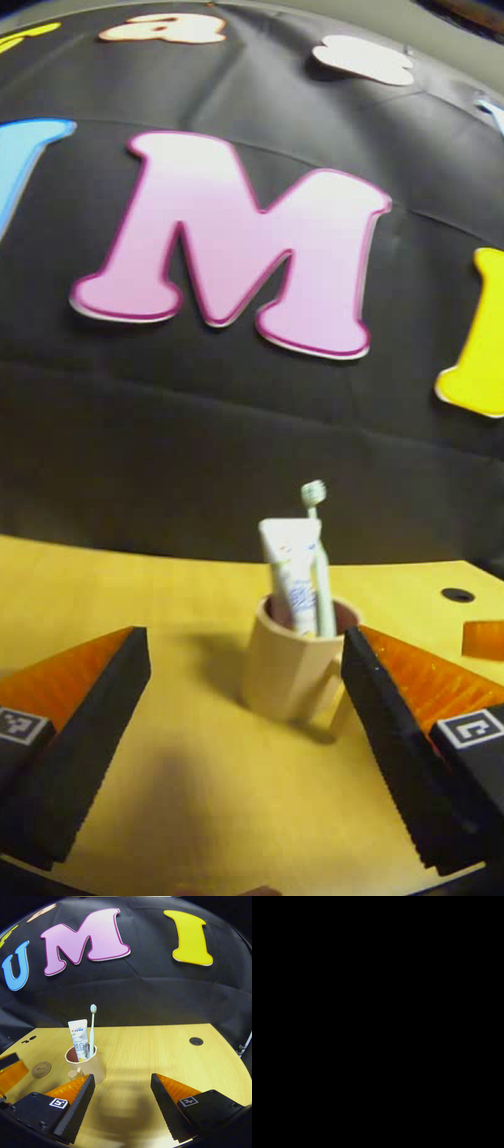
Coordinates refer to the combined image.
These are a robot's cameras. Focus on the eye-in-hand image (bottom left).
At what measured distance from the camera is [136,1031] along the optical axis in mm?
457

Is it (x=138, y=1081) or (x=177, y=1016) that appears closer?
(x=138, y=1081)

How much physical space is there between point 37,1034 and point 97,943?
66.9 cm

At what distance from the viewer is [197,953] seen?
0.271 meters

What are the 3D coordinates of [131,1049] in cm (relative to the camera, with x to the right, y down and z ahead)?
(1.9, 9.9, 34.9)

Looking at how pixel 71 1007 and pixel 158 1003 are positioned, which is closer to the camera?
pixel 158 1003

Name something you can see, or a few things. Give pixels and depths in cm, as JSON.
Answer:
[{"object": "round brown coaster", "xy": [41, 1069], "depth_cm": 27.3}, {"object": "beige handled cup", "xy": [89, 1065], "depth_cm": 19.5}]

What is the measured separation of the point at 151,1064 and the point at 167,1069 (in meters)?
0.046

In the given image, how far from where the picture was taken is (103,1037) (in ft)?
1.448

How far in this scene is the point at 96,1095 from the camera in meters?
0.197

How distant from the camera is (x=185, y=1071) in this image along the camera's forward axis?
22.7 centimetres

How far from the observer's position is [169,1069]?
24.7 centimetres

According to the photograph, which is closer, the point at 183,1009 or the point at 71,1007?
the point at 183,1009

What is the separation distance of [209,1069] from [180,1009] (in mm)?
295

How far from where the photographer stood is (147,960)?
32.6 cm

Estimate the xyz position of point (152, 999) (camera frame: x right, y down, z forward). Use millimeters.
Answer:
(102, -100, 415)

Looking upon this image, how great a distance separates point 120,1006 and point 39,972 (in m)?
0.420

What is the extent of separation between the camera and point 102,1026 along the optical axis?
529 millimetres
